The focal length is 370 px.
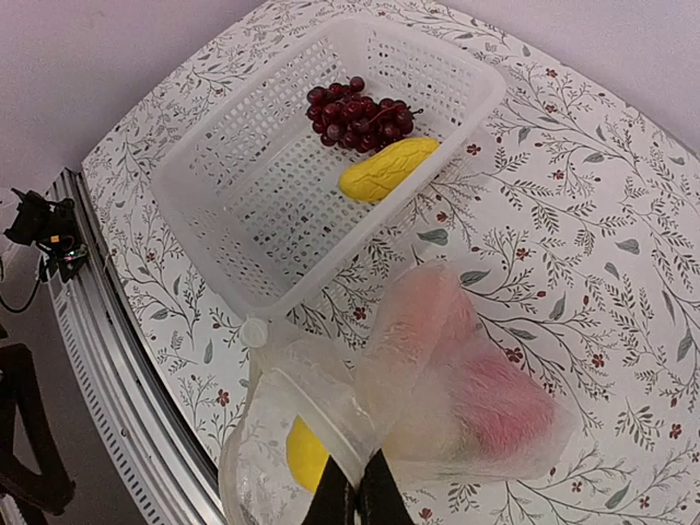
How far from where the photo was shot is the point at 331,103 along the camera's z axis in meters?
0.408

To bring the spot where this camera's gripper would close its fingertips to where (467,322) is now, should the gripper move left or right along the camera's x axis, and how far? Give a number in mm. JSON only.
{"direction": "right", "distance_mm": 108}

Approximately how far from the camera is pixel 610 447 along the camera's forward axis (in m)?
0.271

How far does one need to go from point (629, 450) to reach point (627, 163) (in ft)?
1.083

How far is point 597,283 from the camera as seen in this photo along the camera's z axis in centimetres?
33.1

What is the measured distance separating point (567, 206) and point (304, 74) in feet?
1.187

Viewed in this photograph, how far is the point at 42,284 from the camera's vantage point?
1.781 feet

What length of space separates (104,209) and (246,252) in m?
0.346

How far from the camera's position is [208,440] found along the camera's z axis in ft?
1.216

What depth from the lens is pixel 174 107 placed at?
1.981 feet

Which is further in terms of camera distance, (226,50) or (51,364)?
(226,50)

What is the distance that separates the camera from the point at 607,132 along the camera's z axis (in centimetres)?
38.4

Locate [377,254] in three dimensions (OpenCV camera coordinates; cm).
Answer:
(2.8, -0.6, 40.2)

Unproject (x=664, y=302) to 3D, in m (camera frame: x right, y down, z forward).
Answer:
(0.337, 0.046, 0.301)

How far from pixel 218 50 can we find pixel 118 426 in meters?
0.694

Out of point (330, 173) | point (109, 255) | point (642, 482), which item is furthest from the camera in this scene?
point (109, 255)

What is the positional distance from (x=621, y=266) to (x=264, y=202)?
0.430 m

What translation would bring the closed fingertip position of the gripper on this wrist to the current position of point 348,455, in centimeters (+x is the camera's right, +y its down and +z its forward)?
(-0.2, -0.7, -1.5)

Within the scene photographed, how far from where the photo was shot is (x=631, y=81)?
0.374 m

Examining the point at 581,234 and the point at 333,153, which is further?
the point at 333,153

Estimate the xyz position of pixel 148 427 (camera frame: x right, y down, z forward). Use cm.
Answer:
(-25.8, 21.2, 39.3)

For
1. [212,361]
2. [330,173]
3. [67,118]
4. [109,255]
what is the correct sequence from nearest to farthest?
[212,361] < [330,173] < [109,255] < [67,118]

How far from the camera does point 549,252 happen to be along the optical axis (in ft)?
1.168

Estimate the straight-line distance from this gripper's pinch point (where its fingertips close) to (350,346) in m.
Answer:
0.283

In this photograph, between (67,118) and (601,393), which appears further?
(67,118)

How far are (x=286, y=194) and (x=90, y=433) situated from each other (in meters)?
0.450

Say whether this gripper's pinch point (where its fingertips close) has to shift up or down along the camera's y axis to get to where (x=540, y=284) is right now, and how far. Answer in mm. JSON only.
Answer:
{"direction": "up", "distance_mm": 27}
